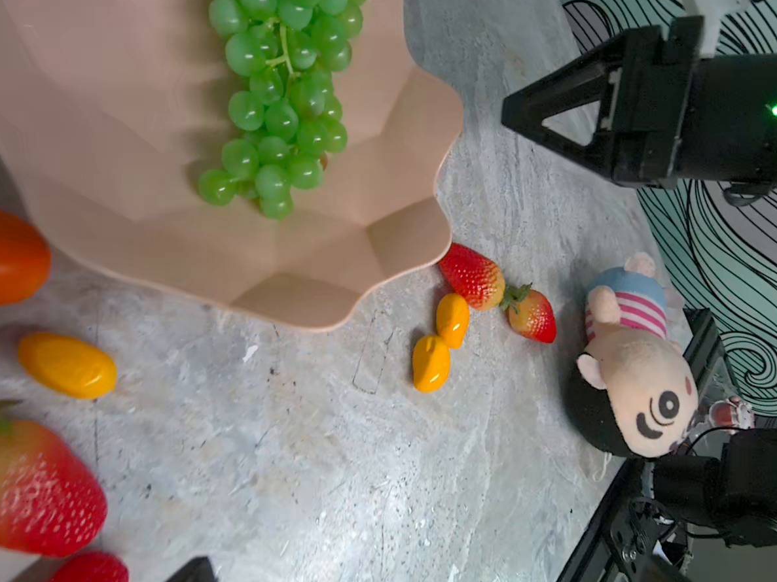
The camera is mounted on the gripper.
Operator: In the photo, which way is toward the pink fruit bowl near (55,16) for the gripper, vertically speaking?
Robot: Up.
Operator: Say right or left: which way should the pink fruit bowl near (55,16) move to be centred horizontally in this photo?
Robot: Right.
